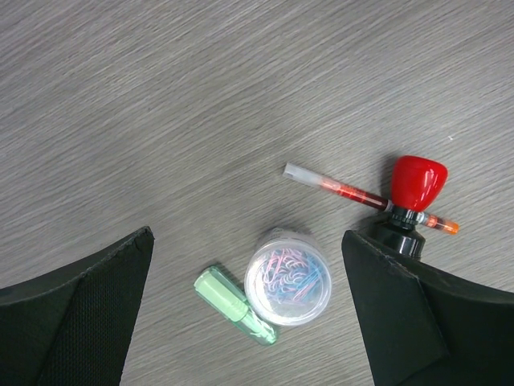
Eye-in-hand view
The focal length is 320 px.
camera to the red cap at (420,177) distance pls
21.5 centimetres
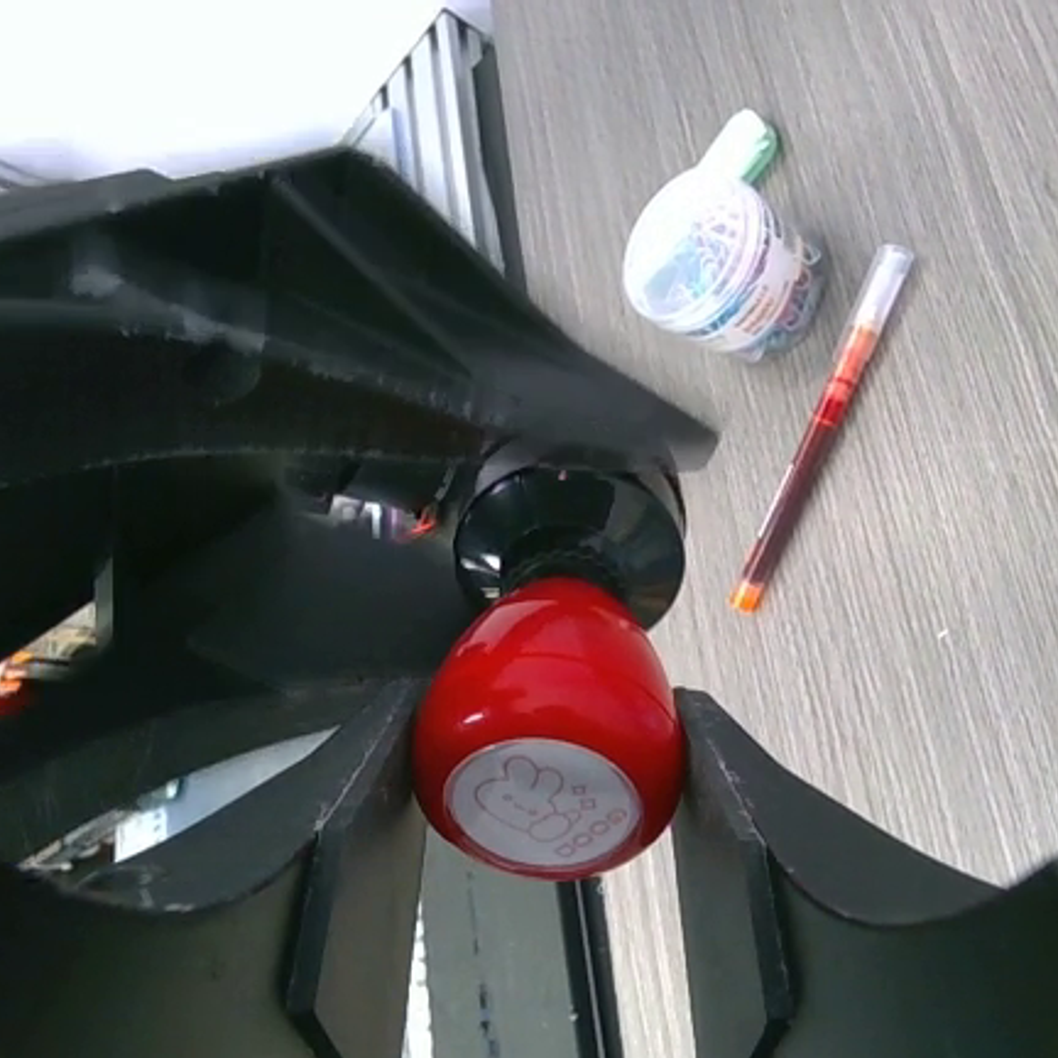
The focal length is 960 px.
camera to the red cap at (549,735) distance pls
11.3 centimetres
